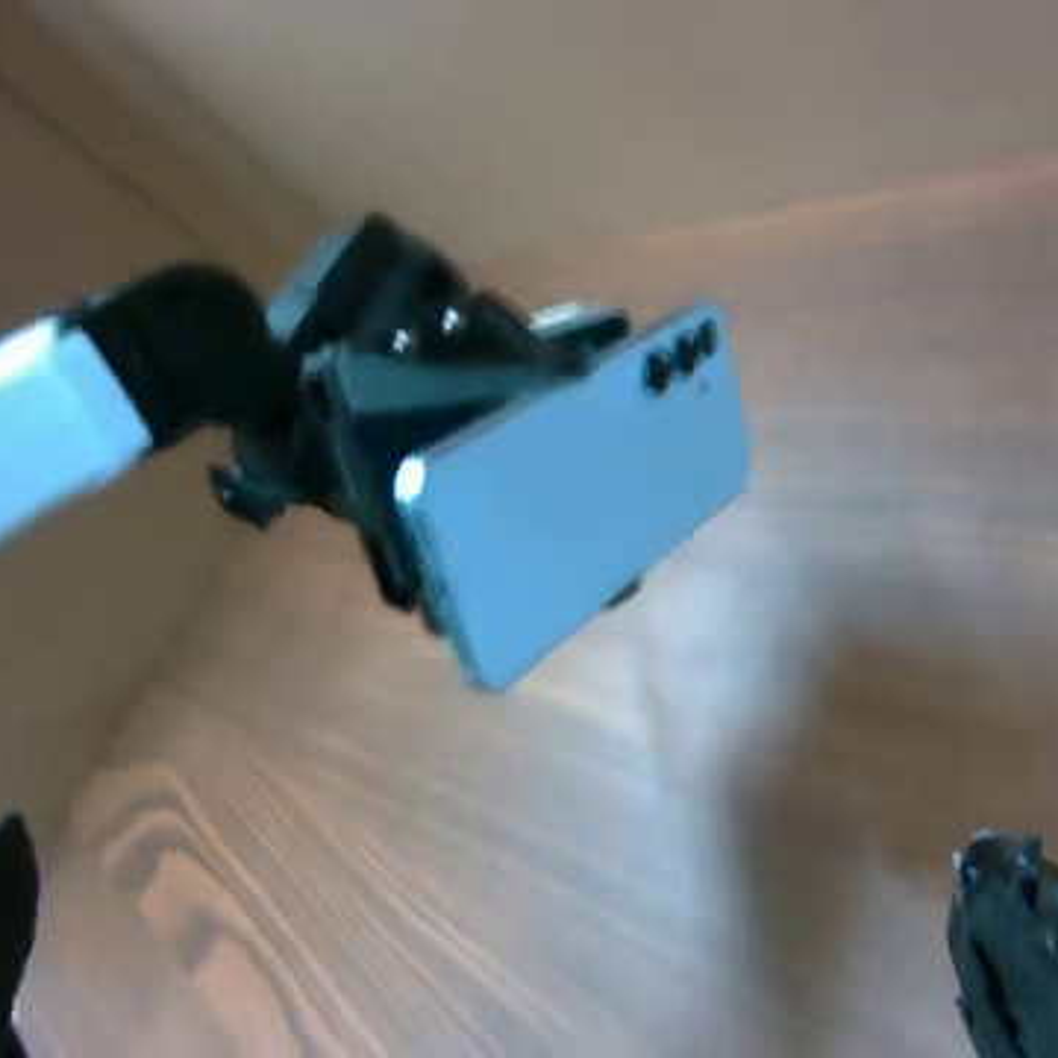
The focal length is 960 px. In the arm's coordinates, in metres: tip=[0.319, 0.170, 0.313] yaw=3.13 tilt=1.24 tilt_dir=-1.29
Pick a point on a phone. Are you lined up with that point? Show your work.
Phone: pixel (548, 501)
Where the gripper would land if lowered straight down: below the picture
Error right in the picture ≈ -0.060 m
Error up in the picture ≈ 0.148 m
Picture right, in the arm's axes = (cos(yaw), sin(yaw)) = (cos(3.13), sin(3.13)) = (-1.000, 0.012)
Picture up, in the arm's axes = (-sin(yaw), cos(yaw)) = (-0.012, -1.000)
Move = error right × picture right + error up × picture up = -0.060 × (-1.000, 0.012) + 0.148 × (-0.012, -1.000) = (0.058, -0.149) m
New position = tip + move = (0.319, 0.170) + (0.058, -0.149) = (0.377, 0.021) m
Length of the move = √(0.058² + (-0.149)²) = 0.160 m
Lined up (within 0.02 m)? 0.160 ≥ 0.02, so no
